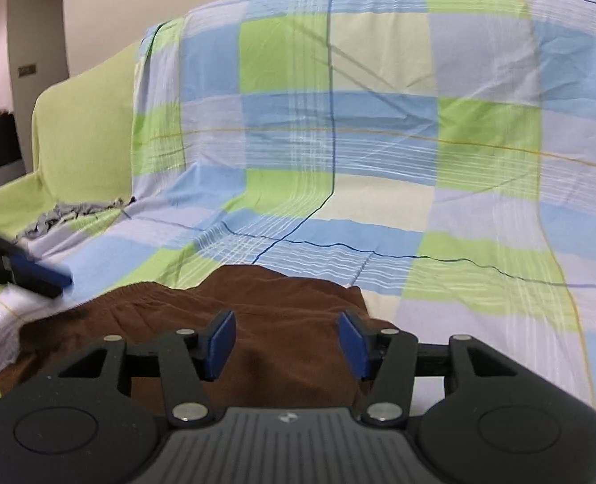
1. Give the range difference of the spot at pixel (208, 16) relative to the spot at pixel (446, 14).
(1) 31.7 centimetres
(2) 16.3 centimetres
(2)
2. What's the distance from my viewpoint to the spot at pixel (530, 125)?
(1) 37.9 centimetres
(2) 62.5 centimetres
(1)
3. Please report the distance between the lens and the spot at pixel (399, 115).
(1) 47.3 centimetres
(2) 93.9 centimetres
(1)
